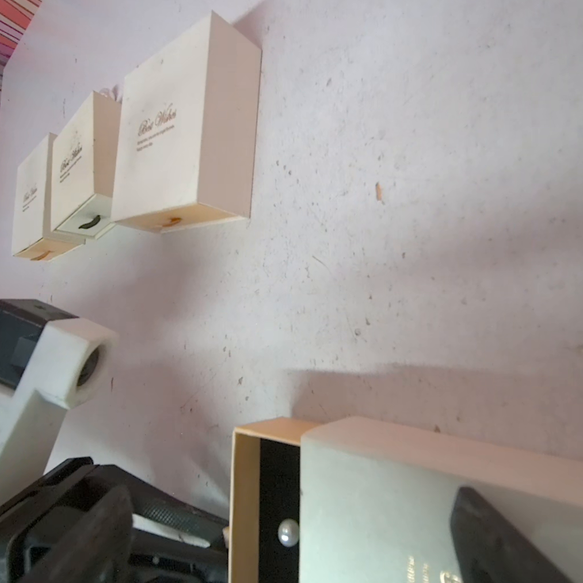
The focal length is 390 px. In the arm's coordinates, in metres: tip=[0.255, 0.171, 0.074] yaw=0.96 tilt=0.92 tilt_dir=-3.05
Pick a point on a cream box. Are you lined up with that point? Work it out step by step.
Cream box: at (35, 242)
Going straight down, the gripper lands at: (362, 481)
Offset right in the picture ≈ -0.330 m
Offset up in the picture ≈ 0.134 m
Picture right, in the arm's axes = (cos(yaw), sin(yaw)) = (cos(0.96), sin(0.96)) = (0.574, 0.819)
Picture up, in the arm's axes = (-sin(yaw), cos(yaw)) = (-0.819, 0.574)
Move = offset right · picture right + offset up · picture up = -0.330 · (0.574, 0.819) + 0.134 · (-0.819, 0.574) = (-0.299, -0.193) m
New position = tip + move = (0.255, 0.171) + (-0.299, -0.193) = (-0.044, -0.022) m
Distance to move = √((-0.299)² + (-0.193)²) = 0.356 m
Lined up (within 0.02 m)? 0.356 ≥ 0.02, so no
